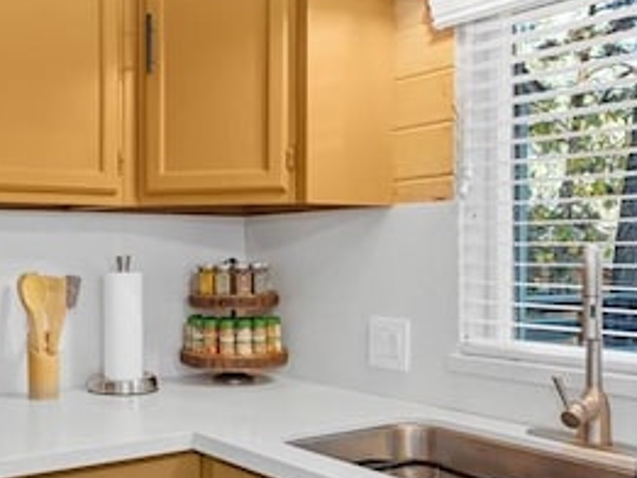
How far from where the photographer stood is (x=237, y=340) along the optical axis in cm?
224

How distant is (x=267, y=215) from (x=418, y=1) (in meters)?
0.68

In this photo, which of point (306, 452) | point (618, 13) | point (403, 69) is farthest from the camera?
point (403, 69)

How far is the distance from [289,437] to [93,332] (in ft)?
2.51

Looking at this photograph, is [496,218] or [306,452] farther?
[496,218]

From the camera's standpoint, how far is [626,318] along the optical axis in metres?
1.81

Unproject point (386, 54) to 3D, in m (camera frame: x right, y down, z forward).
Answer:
(0.15, -0.43, 2.16)

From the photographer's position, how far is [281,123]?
1.97 metres

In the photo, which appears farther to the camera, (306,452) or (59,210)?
(59,210)

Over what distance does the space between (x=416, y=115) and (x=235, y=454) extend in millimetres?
943

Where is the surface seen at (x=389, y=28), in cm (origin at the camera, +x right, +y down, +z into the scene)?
(15, -49, 217)

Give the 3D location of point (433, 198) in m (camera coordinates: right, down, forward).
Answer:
(0.25, -0.09, 2.09)

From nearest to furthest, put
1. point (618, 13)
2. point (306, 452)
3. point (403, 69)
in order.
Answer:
1. point (306, 452)
2. point (618, 13)
3. point (403, 69)

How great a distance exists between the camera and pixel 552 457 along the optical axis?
5.46ft

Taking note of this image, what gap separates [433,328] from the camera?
6.78 ft

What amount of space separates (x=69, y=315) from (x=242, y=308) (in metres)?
0.46

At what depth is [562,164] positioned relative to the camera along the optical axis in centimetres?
194

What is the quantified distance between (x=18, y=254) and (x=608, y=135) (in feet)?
4.34

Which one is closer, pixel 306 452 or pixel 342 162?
pixel 306 452

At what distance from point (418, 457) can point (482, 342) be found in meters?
0.30

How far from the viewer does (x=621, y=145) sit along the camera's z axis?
1.83 meters

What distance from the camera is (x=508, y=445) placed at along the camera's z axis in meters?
1.74

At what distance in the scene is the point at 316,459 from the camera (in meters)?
1.48
